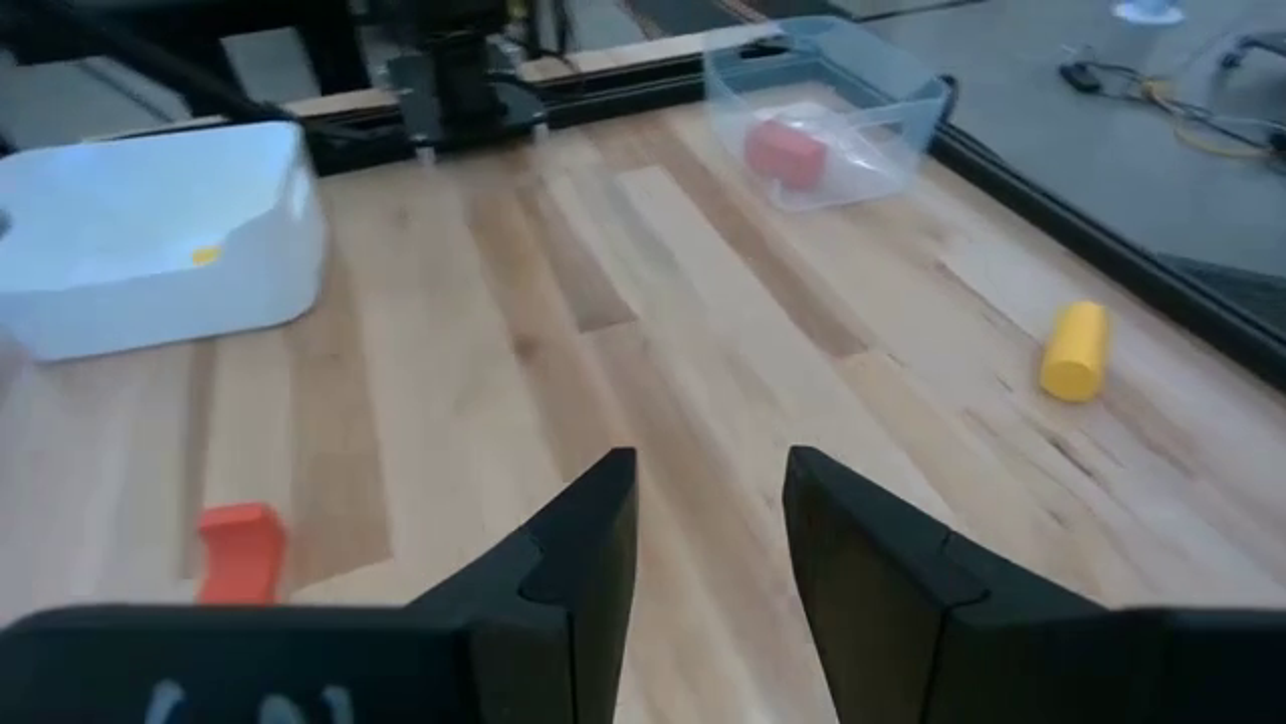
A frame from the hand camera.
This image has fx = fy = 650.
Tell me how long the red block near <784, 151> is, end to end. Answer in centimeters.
~6.8 centimeters.
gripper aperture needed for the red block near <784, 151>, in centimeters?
~3.8 centimeters.
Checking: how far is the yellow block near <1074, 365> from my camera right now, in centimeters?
~36.0 centimeters.
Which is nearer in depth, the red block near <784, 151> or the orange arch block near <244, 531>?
The orange arch block.
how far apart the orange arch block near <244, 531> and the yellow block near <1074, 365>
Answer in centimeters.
~43.5 centimeters.
